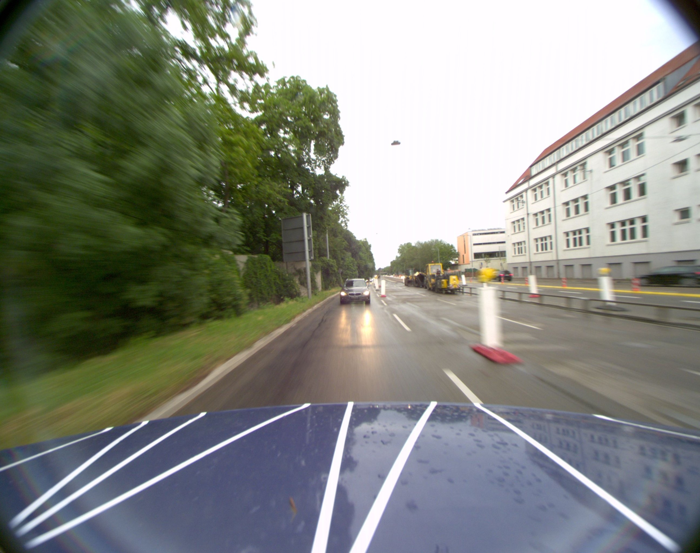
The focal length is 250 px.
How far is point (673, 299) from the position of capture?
11.1 metres

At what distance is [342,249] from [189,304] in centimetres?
5289

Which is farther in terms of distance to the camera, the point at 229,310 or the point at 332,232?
the point at 332,232

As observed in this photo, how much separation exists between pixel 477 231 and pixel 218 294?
271 feet

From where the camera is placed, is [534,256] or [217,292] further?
[534,256]

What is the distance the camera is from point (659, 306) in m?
10.2

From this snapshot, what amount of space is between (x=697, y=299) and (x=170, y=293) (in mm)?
21183

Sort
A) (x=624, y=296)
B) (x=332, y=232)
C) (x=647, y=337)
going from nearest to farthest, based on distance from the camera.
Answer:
(x=647, y=337) < (x=624, y=296) < (x=332, y=232)

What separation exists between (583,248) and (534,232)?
29.9 feet

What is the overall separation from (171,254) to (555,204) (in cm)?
4219

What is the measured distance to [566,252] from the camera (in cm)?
3110

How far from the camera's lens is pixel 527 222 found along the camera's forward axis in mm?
38704

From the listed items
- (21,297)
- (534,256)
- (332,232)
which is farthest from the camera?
(332,232)

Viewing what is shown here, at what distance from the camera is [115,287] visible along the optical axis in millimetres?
5943

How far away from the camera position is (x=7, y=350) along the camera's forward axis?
4.76 m

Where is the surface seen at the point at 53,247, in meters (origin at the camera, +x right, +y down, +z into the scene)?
(-4.91, -0.52, 4.06)

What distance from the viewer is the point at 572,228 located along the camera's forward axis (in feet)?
98.9

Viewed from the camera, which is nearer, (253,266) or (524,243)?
(253,266)

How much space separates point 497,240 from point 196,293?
283 feet

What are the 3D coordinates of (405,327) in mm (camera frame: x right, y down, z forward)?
(1826, 1610, 8284)

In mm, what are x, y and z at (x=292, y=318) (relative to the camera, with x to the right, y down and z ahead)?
(-2225, 1458, 9221)

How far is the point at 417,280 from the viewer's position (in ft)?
103

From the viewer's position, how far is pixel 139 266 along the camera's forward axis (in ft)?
20.0
